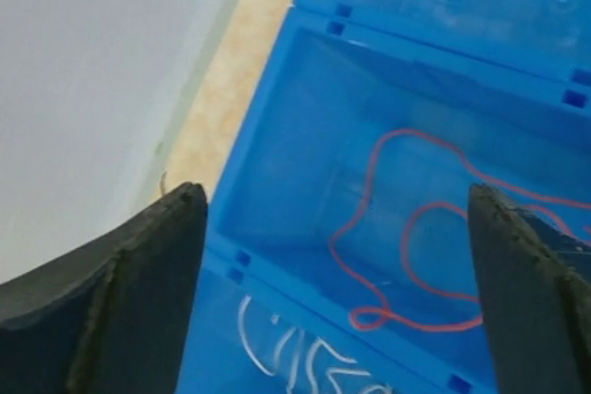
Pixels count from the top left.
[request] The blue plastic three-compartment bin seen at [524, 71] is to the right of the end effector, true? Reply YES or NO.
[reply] YES
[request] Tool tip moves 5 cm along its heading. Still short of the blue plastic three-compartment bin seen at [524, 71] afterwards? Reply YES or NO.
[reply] YES
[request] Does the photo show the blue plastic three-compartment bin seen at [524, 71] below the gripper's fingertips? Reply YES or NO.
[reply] NO
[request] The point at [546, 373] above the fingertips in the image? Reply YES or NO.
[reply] NO
